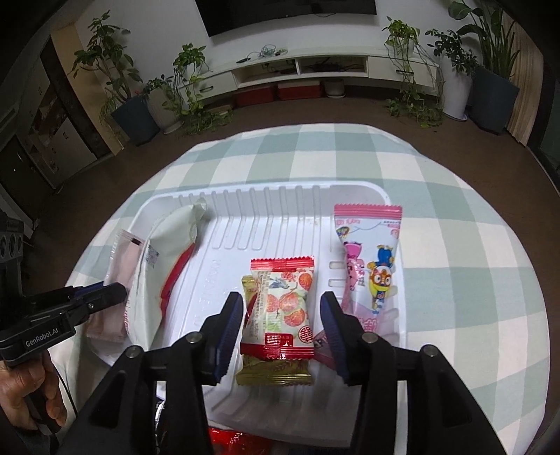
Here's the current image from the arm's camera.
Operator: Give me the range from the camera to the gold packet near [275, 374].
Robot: approx. 11.6 centimeters
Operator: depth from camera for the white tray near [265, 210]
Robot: approx. 20.6 centimeters
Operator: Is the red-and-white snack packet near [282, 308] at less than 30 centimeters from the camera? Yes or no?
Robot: yes
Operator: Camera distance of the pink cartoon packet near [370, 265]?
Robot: approx. 12.1 centimeters
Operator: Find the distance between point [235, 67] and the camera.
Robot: approx. 116.3 centimeters
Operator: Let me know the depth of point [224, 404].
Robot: approx. 11.0 centimeters
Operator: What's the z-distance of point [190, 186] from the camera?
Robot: approx. 27.0 centimeters
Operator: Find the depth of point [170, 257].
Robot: approx. 18.2 centimeters
